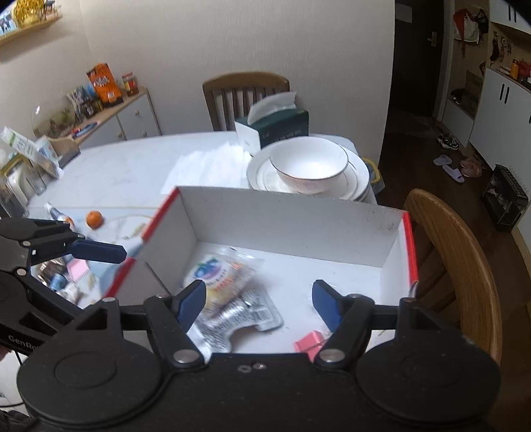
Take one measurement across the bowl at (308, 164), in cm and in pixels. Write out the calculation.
True size ~ 10.9 cm
Opposite edges: (272, 165), (347, 165)
Size in pixels = 347 - 272 = 75 px
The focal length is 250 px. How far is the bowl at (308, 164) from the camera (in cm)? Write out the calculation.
Depth = focal length * true size / size in pixels = 250 * 10.9 / 75 = 36.3 cm
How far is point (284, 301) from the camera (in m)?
0.297
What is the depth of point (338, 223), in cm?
27.6
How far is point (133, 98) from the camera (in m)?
1.063
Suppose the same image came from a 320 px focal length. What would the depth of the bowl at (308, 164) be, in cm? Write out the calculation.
Depth = focal length * true size / size in pixels = 320 * 10.9 / 75 = 46.5 cm
